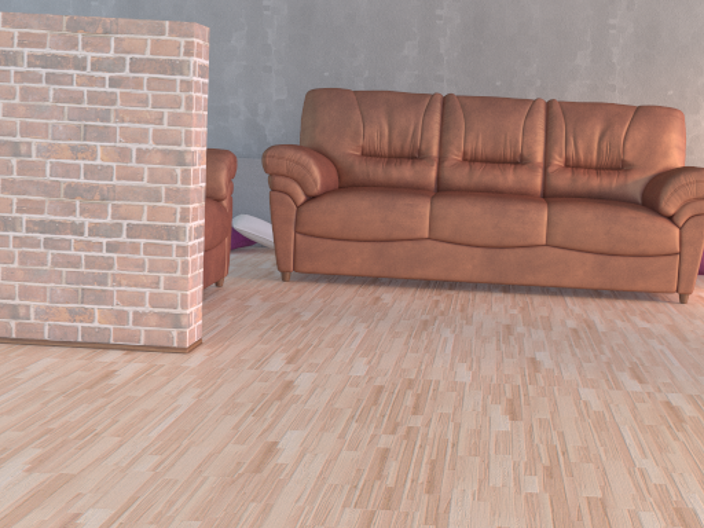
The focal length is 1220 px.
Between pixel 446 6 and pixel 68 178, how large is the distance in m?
3.92

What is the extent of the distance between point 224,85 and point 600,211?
9.32 feet

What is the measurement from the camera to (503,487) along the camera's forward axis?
2.62m

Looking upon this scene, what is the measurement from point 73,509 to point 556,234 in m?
3.70

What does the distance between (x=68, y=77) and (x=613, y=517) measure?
2.37 metres

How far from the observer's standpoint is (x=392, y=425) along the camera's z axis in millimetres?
3149

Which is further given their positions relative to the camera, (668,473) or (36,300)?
(36,300)

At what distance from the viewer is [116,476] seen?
2.63 m

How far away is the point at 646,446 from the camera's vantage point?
9.89 ft

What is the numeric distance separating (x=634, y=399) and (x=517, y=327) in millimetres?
1276

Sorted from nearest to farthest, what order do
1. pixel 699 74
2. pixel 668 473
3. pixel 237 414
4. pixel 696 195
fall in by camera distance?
pixel 668 473 → pixel 237 414 → pixel 696 195 → pixel 699 74

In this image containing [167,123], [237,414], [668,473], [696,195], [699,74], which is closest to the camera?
[668,473]

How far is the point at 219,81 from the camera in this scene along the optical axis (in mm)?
7607

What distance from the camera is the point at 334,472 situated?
8.88 ft

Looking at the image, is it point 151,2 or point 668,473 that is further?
point 151,2

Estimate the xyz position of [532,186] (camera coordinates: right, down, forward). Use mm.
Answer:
(943, -406, 6312)

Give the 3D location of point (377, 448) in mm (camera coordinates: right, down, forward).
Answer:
(62, 442, 2913)

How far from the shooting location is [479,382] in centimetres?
372

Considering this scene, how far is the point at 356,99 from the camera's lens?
21.6ft

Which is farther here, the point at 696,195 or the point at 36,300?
the point at 696,195

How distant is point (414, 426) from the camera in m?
3.14

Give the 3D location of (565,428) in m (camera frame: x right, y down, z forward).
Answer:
(0.56, 0.43, 3.17)

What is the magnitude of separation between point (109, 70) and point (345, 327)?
4.35ft
